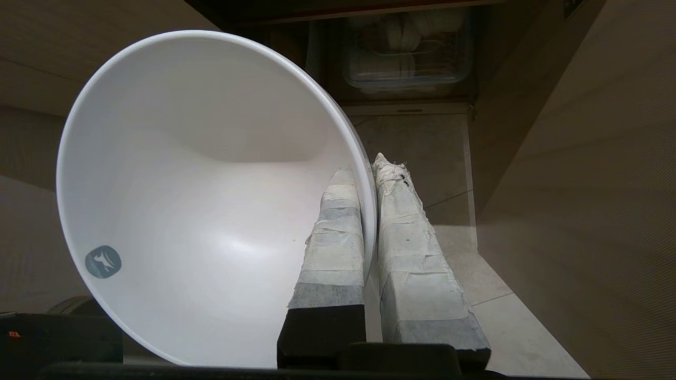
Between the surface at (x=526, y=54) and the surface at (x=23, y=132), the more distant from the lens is the surface at (x=23, y=132).
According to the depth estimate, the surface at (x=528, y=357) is 1.016 m from the camera.
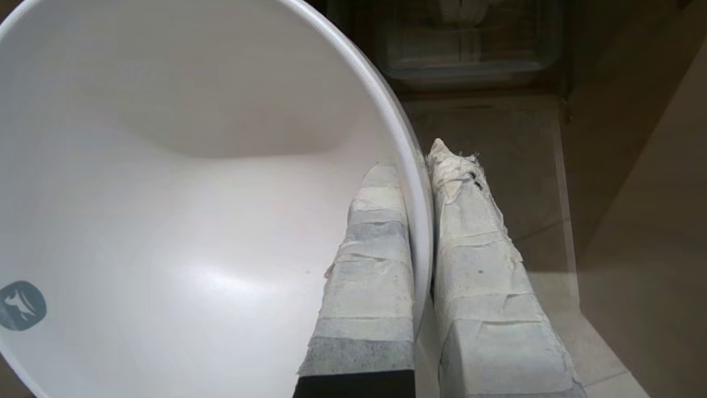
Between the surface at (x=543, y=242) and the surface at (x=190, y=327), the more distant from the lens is the surface at (x=543, y=242).
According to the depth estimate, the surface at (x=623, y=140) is 0.575 m from the camera.
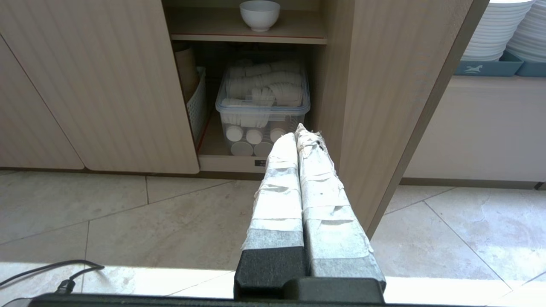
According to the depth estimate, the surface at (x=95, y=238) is 0.852 m from the camera.
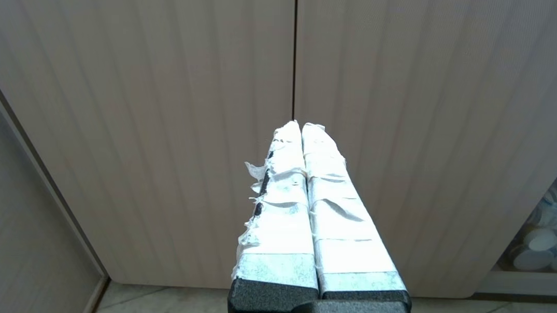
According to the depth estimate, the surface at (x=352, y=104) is 0.457 m from the camera.
